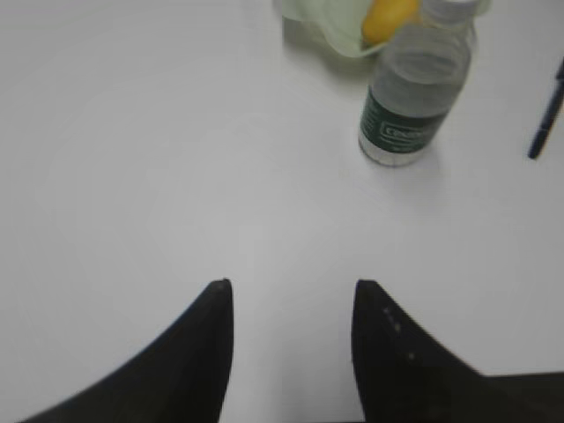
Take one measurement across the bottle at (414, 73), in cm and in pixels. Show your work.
True span ~ 5.9 cm
Opposite edges: (381, 55), (457, 96)
Span in pixels = sqrt((457 - 381)**2 + (96 - 55)**2) = 86 px
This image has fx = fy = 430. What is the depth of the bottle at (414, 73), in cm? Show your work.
Distance = focal length * true span / span in pixels = 430 * 5.9 / 86 = 29.5 cm
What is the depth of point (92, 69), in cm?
42.8
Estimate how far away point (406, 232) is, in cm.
35.3
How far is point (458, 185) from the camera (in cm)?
37.1
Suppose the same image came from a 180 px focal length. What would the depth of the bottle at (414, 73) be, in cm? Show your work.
Distance = focal length * true span / span in pixels = 180 * 5.9 / 86 = 12.3 cm
